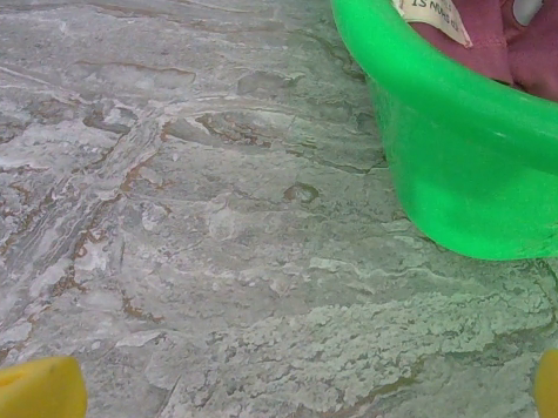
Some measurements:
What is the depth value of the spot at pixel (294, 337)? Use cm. 15.9 cm
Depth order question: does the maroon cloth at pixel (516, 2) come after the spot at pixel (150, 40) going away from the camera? No
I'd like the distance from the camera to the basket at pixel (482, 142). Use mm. 92 mm
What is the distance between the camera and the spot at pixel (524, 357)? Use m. 0.153 m
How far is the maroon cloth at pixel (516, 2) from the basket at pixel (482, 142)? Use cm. 13.9 cm
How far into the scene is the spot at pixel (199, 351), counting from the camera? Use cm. 15.7 cm
